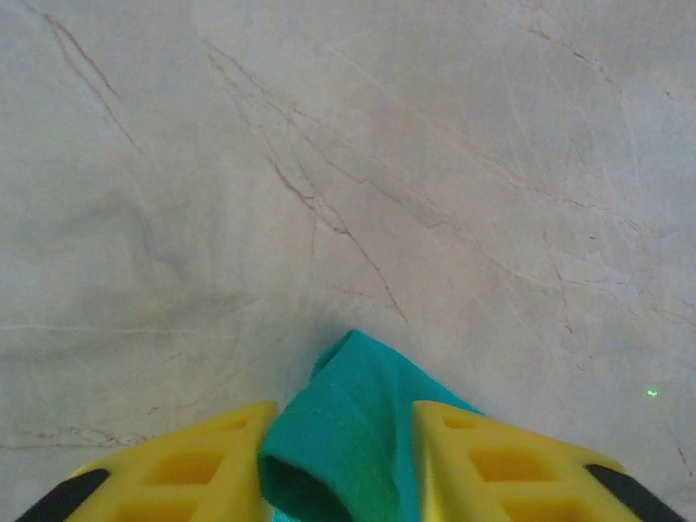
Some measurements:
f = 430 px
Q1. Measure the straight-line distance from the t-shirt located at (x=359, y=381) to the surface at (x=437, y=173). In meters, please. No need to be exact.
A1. 0.06 meters

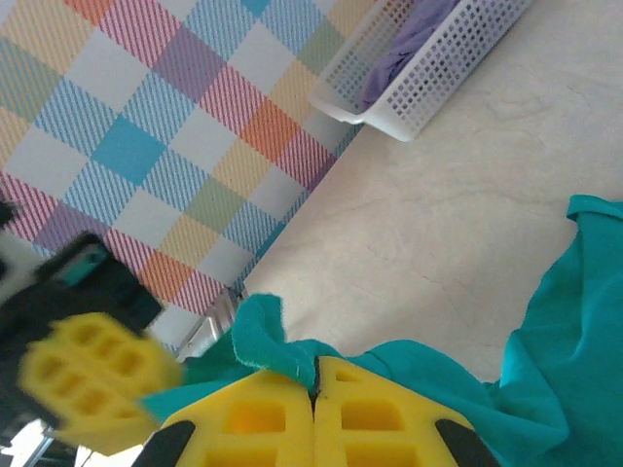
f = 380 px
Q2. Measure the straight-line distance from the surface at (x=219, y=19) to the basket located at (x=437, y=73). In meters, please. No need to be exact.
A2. 0.35 meters

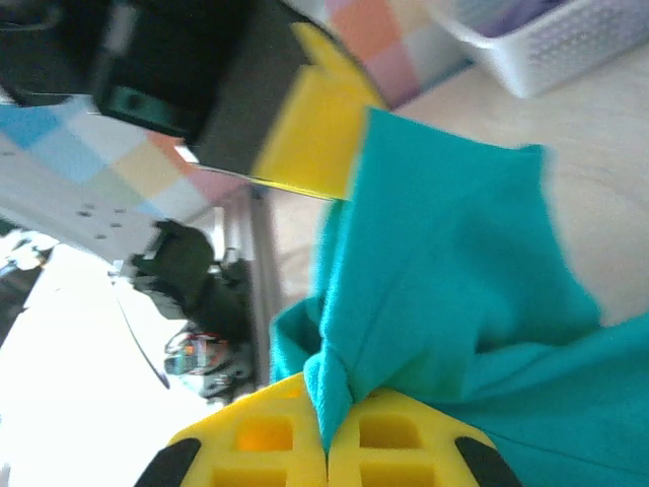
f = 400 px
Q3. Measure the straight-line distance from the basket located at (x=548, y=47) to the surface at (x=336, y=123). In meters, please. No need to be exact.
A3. 0.45 meters

